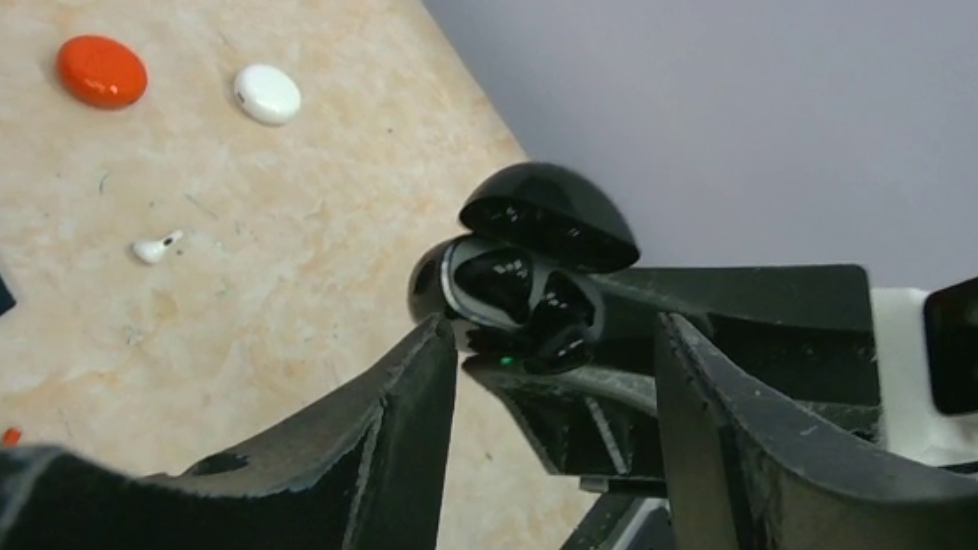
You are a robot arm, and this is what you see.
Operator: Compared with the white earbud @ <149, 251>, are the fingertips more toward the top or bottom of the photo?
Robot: Bottom.
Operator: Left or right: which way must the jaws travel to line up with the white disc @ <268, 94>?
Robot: Left.
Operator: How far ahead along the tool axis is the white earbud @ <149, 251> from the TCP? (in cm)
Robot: 16.8 centimeters.
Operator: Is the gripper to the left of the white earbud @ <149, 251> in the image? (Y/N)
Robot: N.
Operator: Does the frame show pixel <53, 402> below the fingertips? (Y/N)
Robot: Y.
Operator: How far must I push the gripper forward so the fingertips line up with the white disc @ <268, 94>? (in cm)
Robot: 32.9 centimeters.
